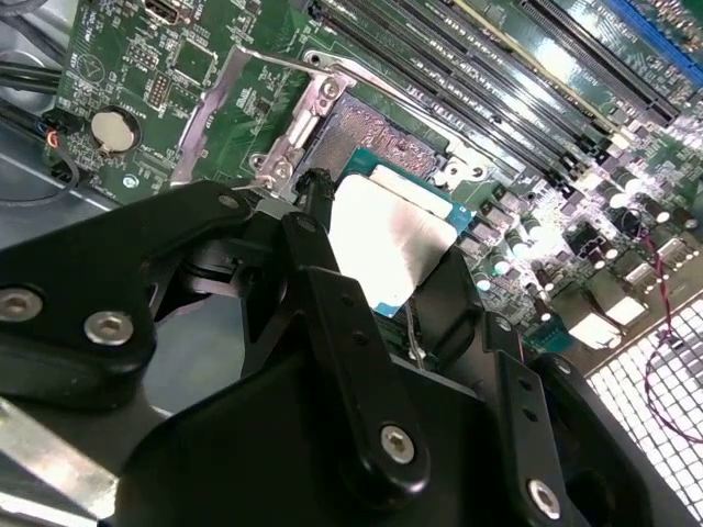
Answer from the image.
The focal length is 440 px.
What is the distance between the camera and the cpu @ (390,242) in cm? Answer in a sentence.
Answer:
Its depth is about 15.0cm.
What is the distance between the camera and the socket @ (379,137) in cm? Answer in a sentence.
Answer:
Its depth is about 20.8cm.
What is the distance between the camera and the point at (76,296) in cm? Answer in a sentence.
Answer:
Its depth is about 6.5cm.
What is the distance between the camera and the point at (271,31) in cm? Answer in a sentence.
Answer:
Its depth is about 18.7cm.
